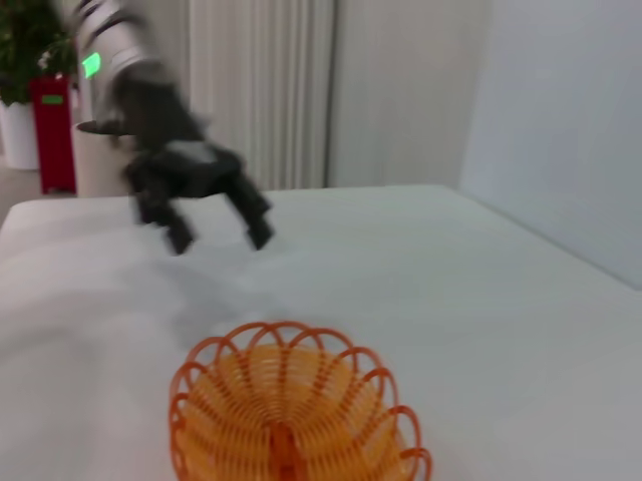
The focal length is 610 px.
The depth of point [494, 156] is 82.2 cm.
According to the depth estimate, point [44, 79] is 248.4 cm from the camera.
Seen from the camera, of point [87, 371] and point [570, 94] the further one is point [570, 94].
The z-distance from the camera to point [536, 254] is 67.1 cm.
